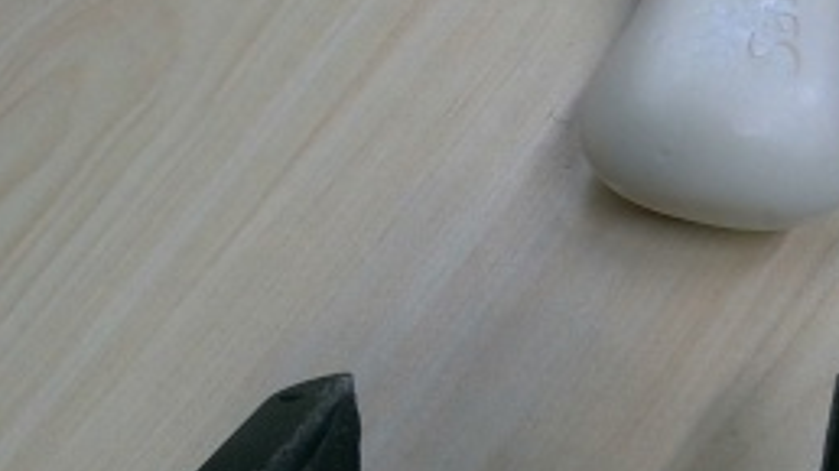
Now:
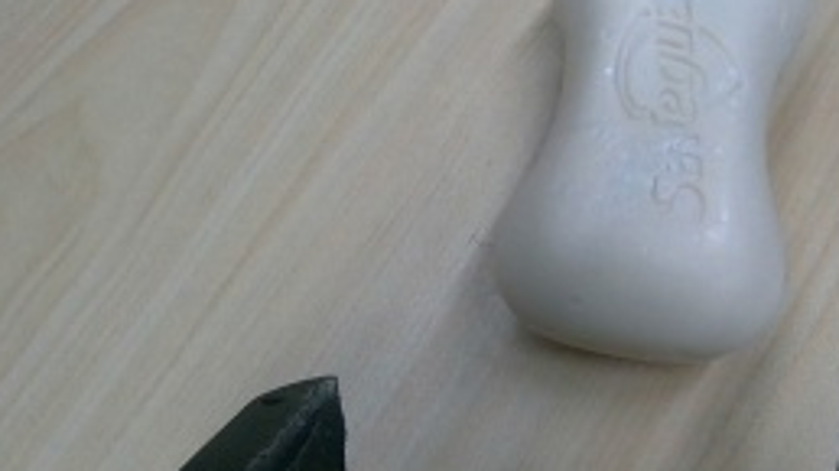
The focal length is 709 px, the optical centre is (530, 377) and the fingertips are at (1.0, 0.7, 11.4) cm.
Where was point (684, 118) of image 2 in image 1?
out of view
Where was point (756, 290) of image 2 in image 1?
out of view
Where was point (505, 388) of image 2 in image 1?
[577, 257]
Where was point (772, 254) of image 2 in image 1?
out of view
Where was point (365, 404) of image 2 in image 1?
[438, 267]
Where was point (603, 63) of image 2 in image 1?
out of view
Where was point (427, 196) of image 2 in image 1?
[506, 72]
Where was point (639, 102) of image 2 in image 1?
out of view
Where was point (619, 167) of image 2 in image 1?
[717, 21]
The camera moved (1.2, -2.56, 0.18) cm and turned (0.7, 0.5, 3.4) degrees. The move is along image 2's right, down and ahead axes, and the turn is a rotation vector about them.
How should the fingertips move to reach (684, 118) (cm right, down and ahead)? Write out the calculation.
Match in image 1: out of view, so can't triangulate
Estimated depth ≈ 12.1 cm
Right of the camera = (x − centre x) × depth ÷ focal length = (684 − 530) × 12.1 ÷ 709 = 2.6 cm
Down from the camera = (y − centre y) × depth ÷ focal length = (118 − 377) × 12.1 ÷ 709 = -4.4 cm
From the fingertips = (right, down, depth) − fingertips = (2.6, -4.4, 12.1) − (1.0, 0.7, 11.4) = (1.6, -5.1, 0.7) cm
Between the fingers? no
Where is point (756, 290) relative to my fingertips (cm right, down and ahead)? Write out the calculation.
Match in image 1: out of view, so can't triangulate
Estimated depth ≈ 12.0 cm
Right of the camera = (x − centre x) × depth ÷ focal length = (756 − 530) × 12.0 ÷ 709 = 3.8 cm
Down from the camera = (y − centre y) × depth ÷ focal length = (290 − 377) × 12.0 ÷ 709 = -1.5 cm
From the fingertips = (right, down, depth) − fingertips = (3.8, -1.5, 12.0) − (1.0, 0.7, 11.4) = (2.8, -2.2, 0.6) cm
Between the fingers? no
